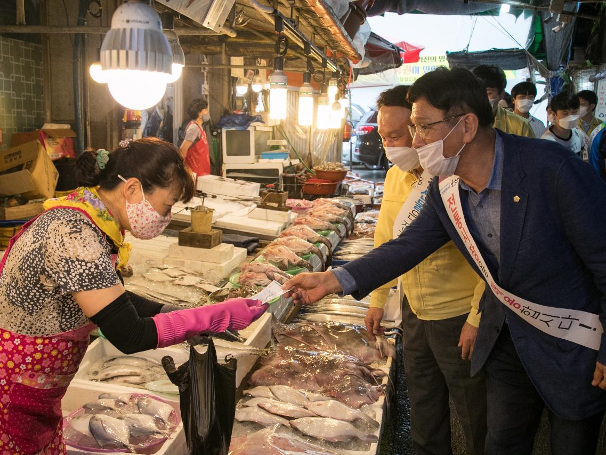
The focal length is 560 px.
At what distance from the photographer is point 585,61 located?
41.8ft

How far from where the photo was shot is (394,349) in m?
4.08

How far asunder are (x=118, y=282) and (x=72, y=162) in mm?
5334

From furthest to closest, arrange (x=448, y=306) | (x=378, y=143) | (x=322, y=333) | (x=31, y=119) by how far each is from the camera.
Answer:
(x=378, y=143) → (x=31, y=119) → (x=322, y=333) → (x=448, y=306)

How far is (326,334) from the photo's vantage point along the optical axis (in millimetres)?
4178

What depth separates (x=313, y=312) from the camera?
4810 millimetres

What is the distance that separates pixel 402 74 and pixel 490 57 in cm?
1650

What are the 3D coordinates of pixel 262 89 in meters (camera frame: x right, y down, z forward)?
(-0.96, -3.24, 13.27)

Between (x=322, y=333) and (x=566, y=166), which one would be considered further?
(x=322, y=333)

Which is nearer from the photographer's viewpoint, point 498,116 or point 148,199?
point 148,199

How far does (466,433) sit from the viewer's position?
125 inches

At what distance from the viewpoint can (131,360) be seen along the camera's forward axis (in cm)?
334

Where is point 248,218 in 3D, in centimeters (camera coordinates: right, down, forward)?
(-66, -10, 678)

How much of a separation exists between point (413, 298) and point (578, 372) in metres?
1.06

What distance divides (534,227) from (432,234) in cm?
74

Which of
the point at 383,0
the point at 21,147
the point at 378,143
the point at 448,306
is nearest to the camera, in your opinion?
the point at 448,306

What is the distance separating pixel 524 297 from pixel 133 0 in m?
1.97

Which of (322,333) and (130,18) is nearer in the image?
(130,18)

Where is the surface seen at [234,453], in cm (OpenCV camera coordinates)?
(-32, 107, 265)

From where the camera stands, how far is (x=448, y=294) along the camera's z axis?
3137 mm

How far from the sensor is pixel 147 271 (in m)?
4.76

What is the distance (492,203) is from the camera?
248 cm

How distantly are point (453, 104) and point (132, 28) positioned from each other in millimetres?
1346
